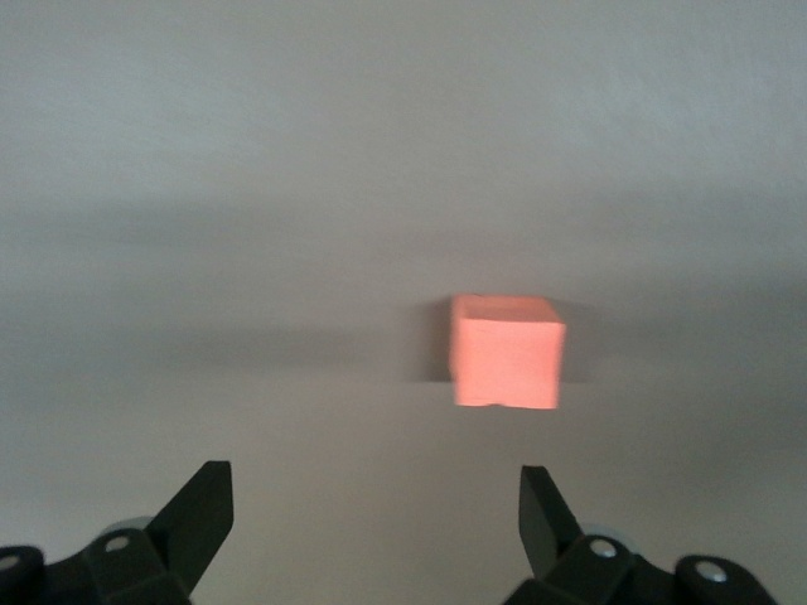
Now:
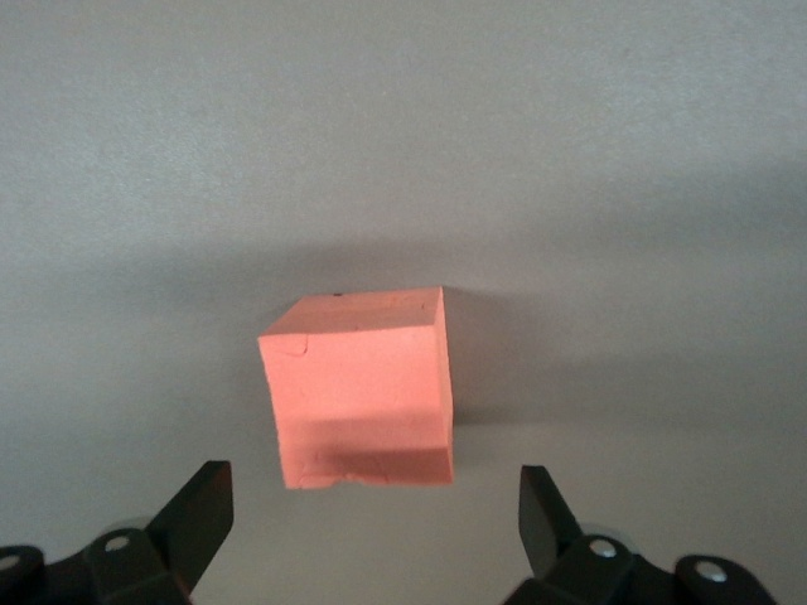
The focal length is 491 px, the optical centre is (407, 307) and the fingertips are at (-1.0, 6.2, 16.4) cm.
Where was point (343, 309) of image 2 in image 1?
[493, 306]
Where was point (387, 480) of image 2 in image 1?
[518, 408]
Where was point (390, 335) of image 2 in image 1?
[534, 326]
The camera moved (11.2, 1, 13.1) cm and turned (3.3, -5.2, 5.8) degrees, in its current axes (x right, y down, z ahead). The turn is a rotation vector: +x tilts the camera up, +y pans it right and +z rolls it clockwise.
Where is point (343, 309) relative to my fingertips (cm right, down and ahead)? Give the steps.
Match in image 1: (493, 306)
Lens distortion: small
With the camera's turn undone = (493, 306) rotated by (-3.3, 5.2, -5.8) degrees = (541, 323)
Shift in x = 541 − 343 = 198 px
Pixels from centre = 541 − 407 = 134 px
Depth = (focal length × move right − pixels from centre × move ahead) ÷ shift = (491 × 11.2 − 134 × 13.1) ÷ 198 = (5499.2 − 1755.4) ÷ 198 = 3743.8 ÷ 198 = 18.9 cm
Right of the camera = (x − centre x) × depth ÷ focal length = (343 − 407) × 18.9 ÷ 491 = -2.5 cm
Down from the camera = (y − centre y) × depth ÷ focal length = (309 − 307) × 18.9 ÷ 491 = 0.1 cm
From the fingertips = (right, down, depth) − fingertips = (-2.5, 0.1, 18.9) − (-1.0, 6.2, 16.4) = (-1.5, -6.1, 2.5) cm
Would closing now pinch that exact spot? no
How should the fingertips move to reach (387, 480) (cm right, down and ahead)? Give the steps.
Match in image 1: (518, 408)
Lens distortion: small
With the camera's turn undone = (518, 408) rotated by (-3.3, 5.2, -5.8) degrees = (579, 426)
Shift in x = 579 − 387 = 192 px
Pixels from centre = 579 − 407 = 172 px
Depth = (focal length × move right − pixels from centre × move ahead) ÷ shift = (491 × 11.2 − 172 × 13.1) ÷ 192 = (5499.2 − 2253.2) ÷ 192 = 3246 ÷ 192 = 16.9 cm
Right of the camera = (x − centre x) × depth ÷ focal length = (387 − 407) × 16.9 ÷ 491 = -0.7 cm
Down from the camera = (y − centre y) × depth ÷ focal length = (480 − 307) × 16.9 ÷ 491 = 6.0 cm
From the fingertips = (right, down, depth) − fingertips = (-0.7, 6.0, 16.9) − (-1.0, 6.2, 16.4) = (0.3, -0.2, 0.5) cm
Would closing now pinch that exact spot? yes
